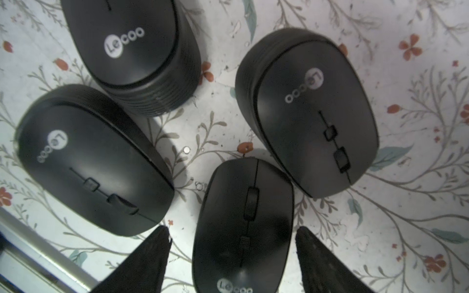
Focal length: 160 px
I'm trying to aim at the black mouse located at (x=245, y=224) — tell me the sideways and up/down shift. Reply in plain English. 0.3 inches to the right and 0.4 inches up in the gripper's frame.
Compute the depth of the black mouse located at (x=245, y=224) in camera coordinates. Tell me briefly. 3.6 inches from the camera.
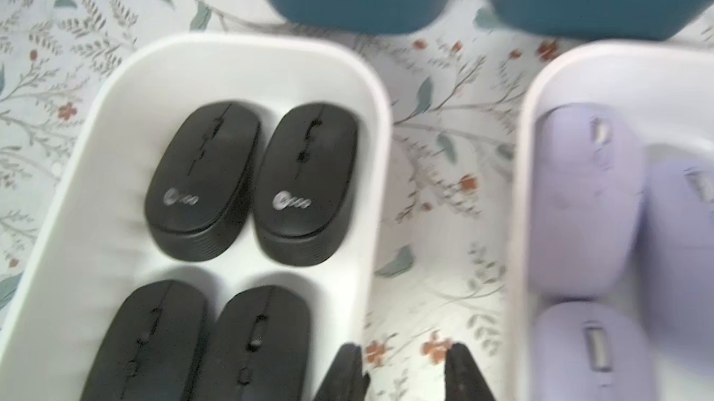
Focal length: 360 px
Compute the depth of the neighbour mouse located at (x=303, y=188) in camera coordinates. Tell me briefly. 8.8 inches from the camera.
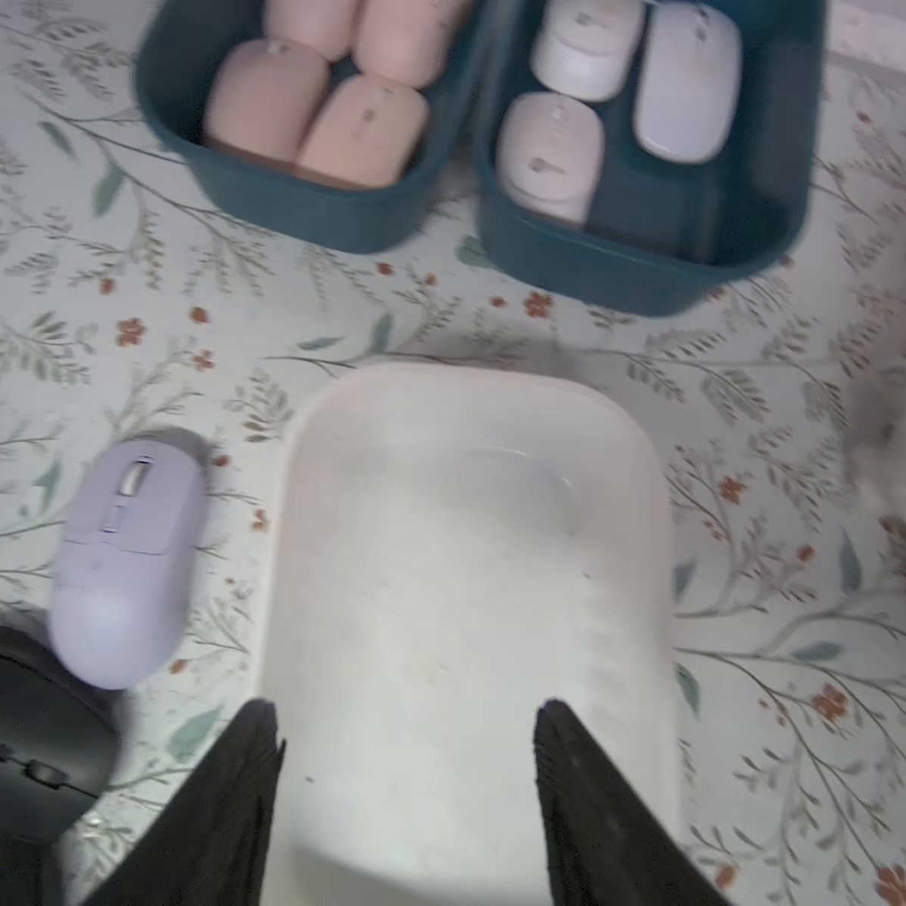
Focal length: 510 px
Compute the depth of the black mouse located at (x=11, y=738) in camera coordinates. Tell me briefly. 8.5 inches from the camera.
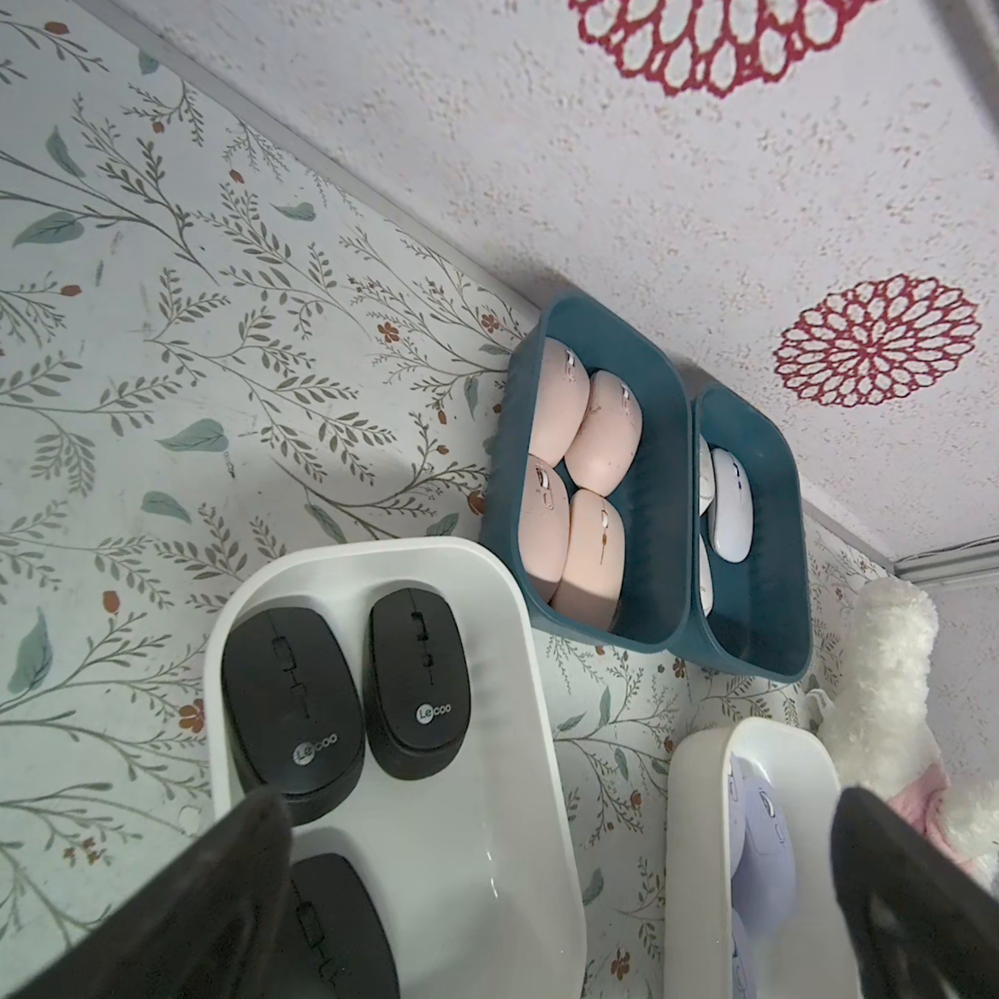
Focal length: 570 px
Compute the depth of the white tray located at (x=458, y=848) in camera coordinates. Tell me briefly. 13.1 inches from the camera.
